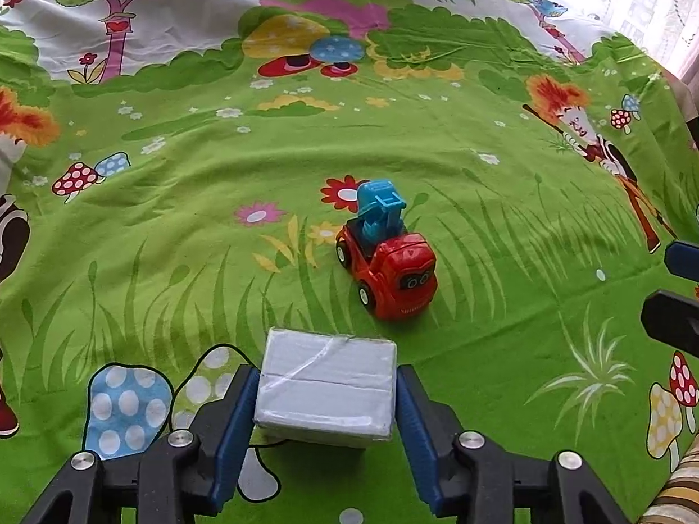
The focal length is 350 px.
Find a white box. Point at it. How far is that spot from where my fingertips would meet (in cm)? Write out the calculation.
Where the fingertips would meet: pixel (323, 373), depth ≈ 13.1 cm
White box: pixel (327, 394), depth ≈ 10.4 cm
Ahead = object depth − fingertip depth = 10.4 − 13.1 = -2.7 cm
Right of the fingertips ≈ 0.1 cm
Down from the fingertips ≈ 0.0 cm
Distance = √(ahead² + right² + down²) = √((-2.7)² + 0.1² + 0.0²) = 2.7 cm
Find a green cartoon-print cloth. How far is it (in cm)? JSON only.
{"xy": [195, 254], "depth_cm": 17.2}
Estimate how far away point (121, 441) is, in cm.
11.7
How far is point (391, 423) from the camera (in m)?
0.10
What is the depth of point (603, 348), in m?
0.16
